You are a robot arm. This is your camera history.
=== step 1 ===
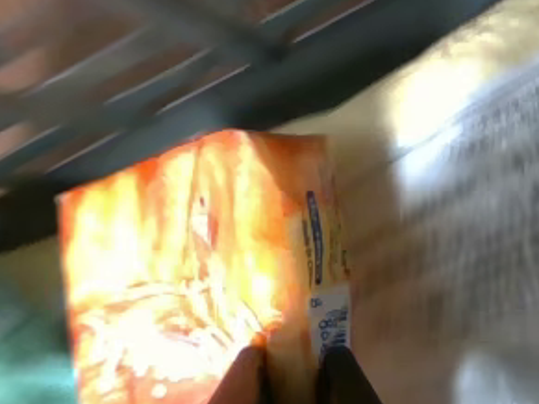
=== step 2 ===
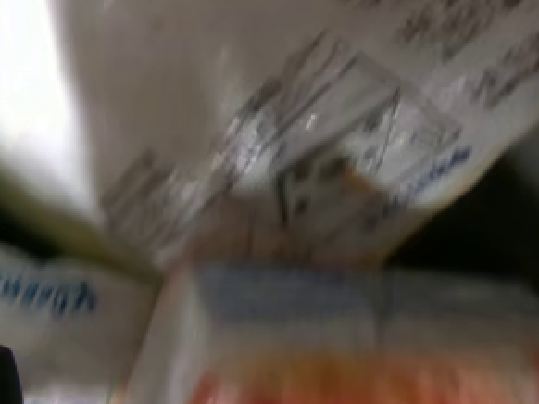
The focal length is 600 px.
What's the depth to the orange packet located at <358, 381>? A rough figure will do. 8 cm from the camera.
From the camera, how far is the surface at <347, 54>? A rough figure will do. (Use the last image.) 7 cm.
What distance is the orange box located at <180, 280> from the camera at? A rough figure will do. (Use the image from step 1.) It's roughly 11 cm from the lens.
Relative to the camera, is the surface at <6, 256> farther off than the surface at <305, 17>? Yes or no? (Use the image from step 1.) Yes
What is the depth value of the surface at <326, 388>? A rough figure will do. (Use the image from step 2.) Looks like 8 cm.
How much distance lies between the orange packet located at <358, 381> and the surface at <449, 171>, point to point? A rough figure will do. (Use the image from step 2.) I get 3 cm.
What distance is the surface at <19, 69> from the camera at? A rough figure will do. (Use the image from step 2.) Somewhere near 9 cm.
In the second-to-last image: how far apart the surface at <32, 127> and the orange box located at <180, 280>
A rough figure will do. They're about 4 cm apart.
